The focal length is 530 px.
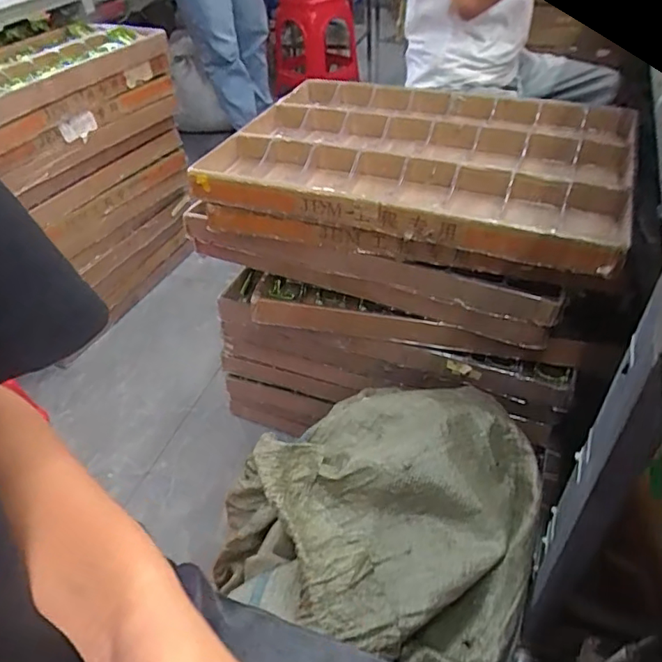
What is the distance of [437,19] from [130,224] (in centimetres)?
93.1

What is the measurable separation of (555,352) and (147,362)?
3.416 feet

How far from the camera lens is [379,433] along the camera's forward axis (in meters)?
0.77

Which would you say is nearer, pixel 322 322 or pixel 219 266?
pixel 322 322

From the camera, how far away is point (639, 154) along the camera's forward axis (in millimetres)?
765

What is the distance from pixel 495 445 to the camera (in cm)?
74.4

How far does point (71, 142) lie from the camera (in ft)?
4.04

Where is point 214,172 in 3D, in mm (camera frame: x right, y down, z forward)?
(-181, -248, 833)

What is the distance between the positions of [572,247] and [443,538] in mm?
399

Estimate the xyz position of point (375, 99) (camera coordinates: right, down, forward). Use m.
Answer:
(0.091, -0.473, 1.091)

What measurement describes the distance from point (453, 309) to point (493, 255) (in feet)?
0.41

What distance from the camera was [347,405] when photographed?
81.0cm

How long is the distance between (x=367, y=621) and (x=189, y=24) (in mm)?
1930

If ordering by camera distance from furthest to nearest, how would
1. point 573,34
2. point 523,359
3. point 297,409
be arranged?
point 573,34, point 297,409, point 523,359

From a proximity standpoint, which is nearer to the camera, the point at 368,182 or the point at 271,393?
the point at 368,182

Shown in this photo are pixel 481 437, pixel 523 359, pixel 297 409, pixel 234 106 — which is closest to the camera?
pixel 481 437

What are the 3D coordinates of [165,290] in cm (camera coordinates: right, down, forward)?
(-49.9, -12.1, 160.7)

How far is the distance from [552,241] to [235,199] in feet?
1.53

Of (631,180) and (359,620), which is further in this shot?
(631,180)

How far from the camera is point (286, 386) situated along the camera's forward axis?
110.6 cm

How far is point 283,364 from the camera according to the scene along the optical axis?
1.07m

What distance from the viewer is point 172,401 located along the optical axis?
1330 millimetres

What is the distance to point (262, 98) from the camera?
2.02m
